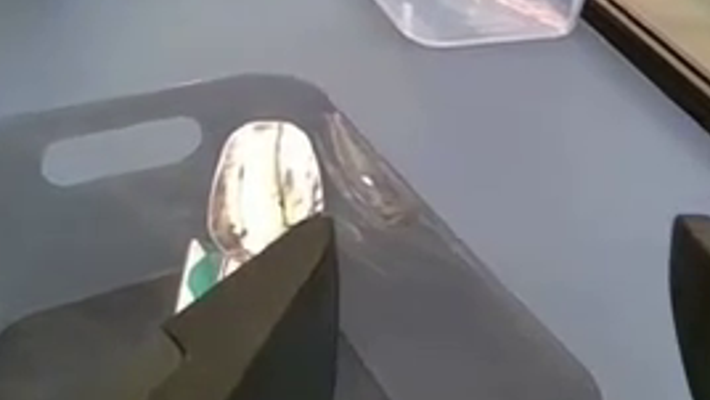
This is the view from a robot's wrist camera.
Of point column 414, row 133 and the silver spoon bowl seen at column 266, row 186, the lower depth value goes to the silver spoon bowl seen at column 266, row 186.
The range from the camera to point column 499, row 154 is 44.0 cm.
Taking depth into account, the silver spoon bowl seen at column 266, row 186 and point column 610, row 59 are 31.0 cm apart.
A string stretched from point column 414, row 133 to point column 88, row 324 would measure 19.5 cm.
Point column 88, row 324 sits 32.5 cm from the camera.
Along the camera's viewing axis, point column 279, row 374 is 7.8 cm out.
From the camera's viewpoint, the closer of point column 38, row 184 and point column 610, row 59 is point column 38, row 184.
